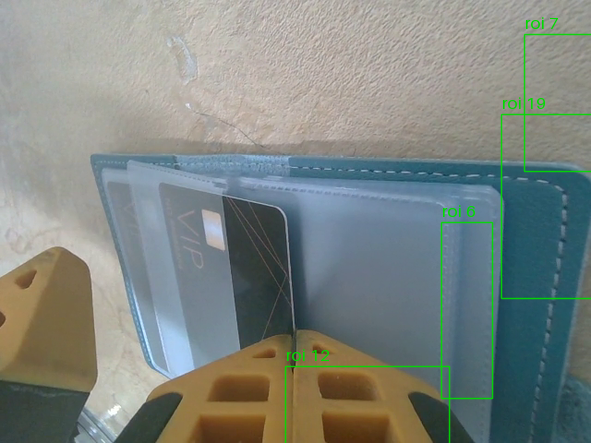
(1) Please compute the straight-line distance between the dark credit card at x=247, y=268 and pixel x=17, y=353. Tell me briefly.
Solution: I'd say 57 millimetres.
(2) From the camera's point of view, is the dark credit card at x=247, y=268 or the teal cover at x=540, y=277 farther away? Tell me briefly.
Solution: The dark credit card is further.
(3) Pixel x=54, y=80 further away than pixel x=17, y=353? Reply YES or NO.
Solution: YES
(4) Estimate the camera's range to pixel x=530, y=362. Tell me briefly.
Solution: It's 69 millimetres away.
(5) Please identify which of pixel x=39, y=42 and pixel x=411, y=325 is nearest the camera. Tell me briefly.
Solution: It looks like pixel x=411, y=325 is nearer.
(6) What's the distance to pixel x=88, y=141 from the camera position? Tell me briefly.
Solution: 154 millimetres, roughly.
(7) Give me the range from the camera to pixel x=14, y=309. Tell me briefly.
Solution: 90 millimetres, roughly.
